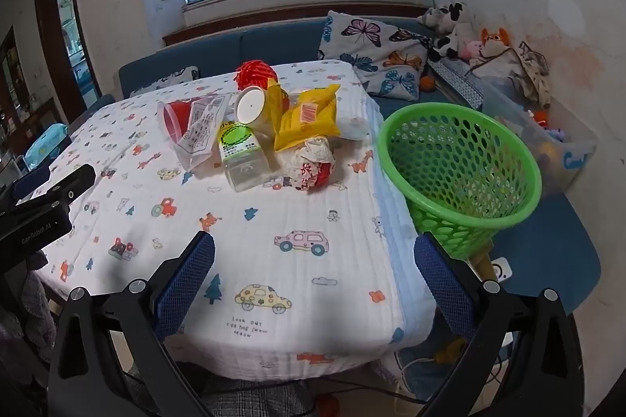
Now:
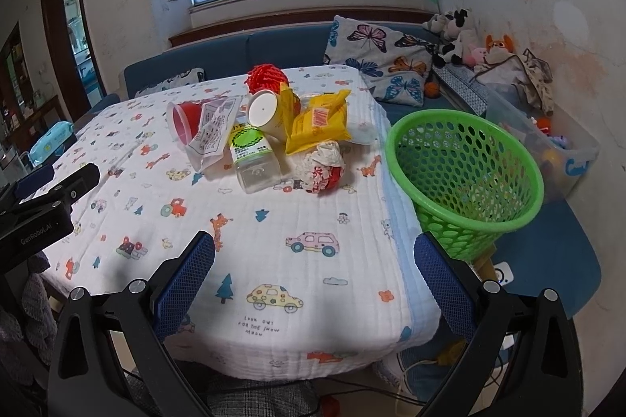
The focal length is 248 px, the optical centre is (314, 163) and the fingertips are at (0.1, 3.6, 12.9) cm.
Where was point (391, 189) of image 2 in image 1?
[382, 186]
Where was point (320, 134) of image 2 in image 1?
[308, 130]
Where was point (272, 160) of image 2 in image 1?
[261, 157]
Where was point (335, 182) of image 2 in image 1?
[325, 178]
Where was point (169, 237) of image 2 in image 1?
[159, 237]
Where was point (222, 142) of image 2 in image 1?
[210, 141]
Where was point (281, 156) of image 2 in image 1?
[270, 153]
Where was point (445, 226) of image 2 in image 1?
[439, 223]
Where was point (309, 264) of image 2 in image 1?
[298, 264]
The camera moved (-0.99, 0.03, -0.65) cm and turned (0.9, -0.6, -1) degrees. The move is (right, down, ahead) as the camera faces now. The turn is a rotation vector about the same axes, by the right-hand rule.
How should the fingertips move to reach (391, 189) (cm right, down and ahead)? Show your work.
Match in image 1: (382, 186)
Lens distortion: small
With the camera's turn undone = (382, 186) rotated by (-0.9, 0.6, 1) degrees = (384, 191)
Shift in x = 384 − 391 = -7 px, too small to triangulate
Estimated depth ≈ 29.0 cm
Right of the camera ≈ 9.3 cm
Down from the camera ≈ 3.1 cm
From the fingertips = (right, down, depth) − fingertips = (9.3, 3.1, 29.0) − (0.1, 3.6, 12.9) = (9.2, -0.5, 16.1) cm
Is that point where the fingertips would close? no
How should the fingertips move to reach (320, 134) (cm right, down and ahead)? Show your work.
Match in image 1: (308, 130)
Lens distortion: small
With the camera's turn undone = (308, 130) rotated by (-0.9, 0.6, 1) degrees = (311, 134)
Shift in x = 311 − 320 = -9 px, too small to triangulate
Estimated depth ≈ 29.1 cm
Right of the camera = (x − centre x) × depth / focal length = (320 − 314) × 29.1 / 248 = 0.7 cm
Down from the camera = (y − centre y) × depth / focal length = (134 − 163) × 29.1 / 248 = -3.4 cm
From the fingertips = (right, down, depth) − fingertips = (0.7, -3.4, 29.1) − (0.1, 3.6, 12.9) = (0.6, -7.0, 16.2) cm
Is that point where the fingertips would close? no
